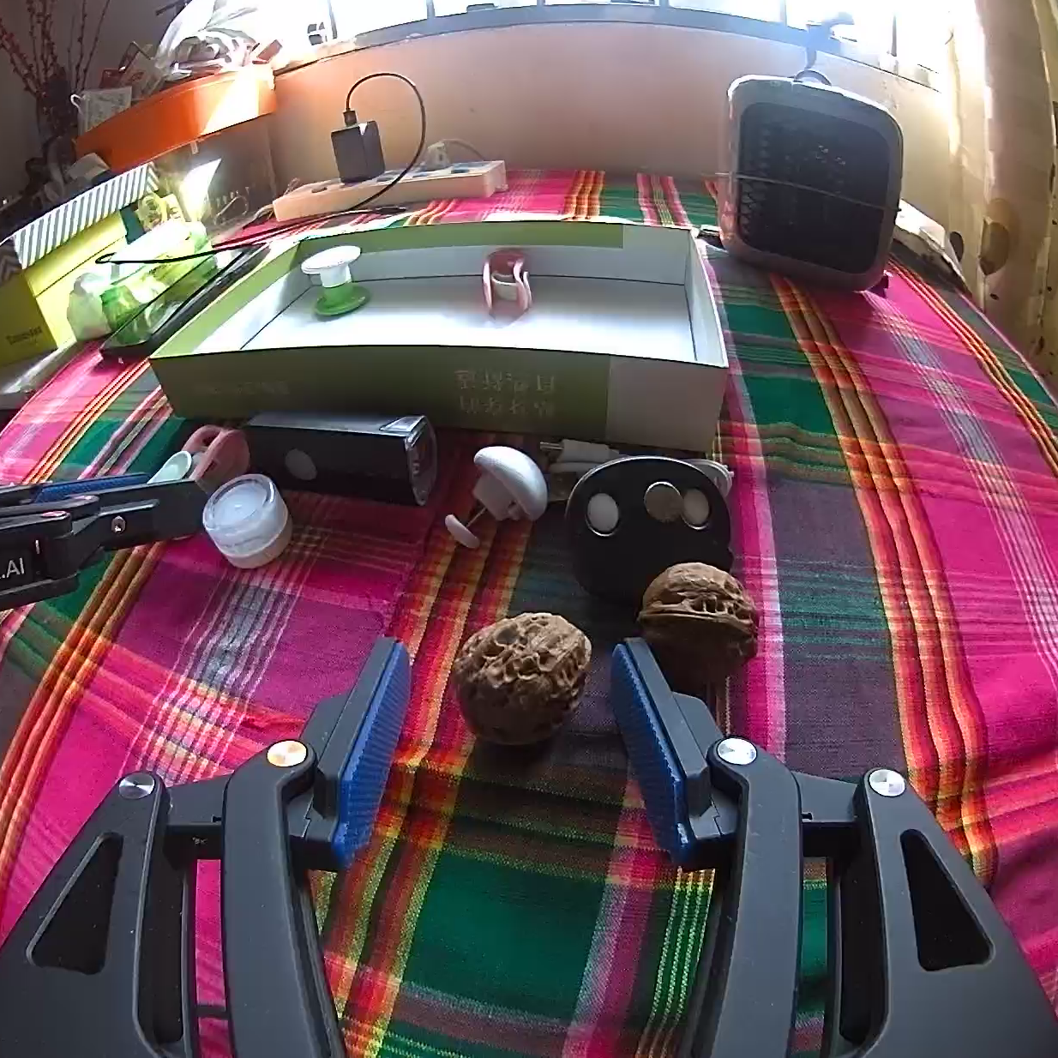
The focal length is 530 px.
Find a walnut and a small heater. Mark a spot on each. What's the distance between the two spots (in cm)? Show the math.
Walnut: pixel (520, 672), depth ≈ 9.9 cm
Small heater: pixel (816, 158), depth ≈ 20.9 cm
Difference in the image plane ≈ 29.3 cm
Depth difference = 20.9 - 9.9 = 11.0 cm
Total distance = √(difference in the image plane² + depth difference²) = √(29.3² + 11.0²) = 31.3 cm
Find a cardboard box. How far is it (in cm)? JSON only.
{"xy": [425, 328], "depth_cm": 24.5}
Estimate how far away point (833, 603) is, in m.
0.129
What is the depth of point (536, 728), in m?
0.101
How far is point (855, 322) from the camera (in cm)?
23.8
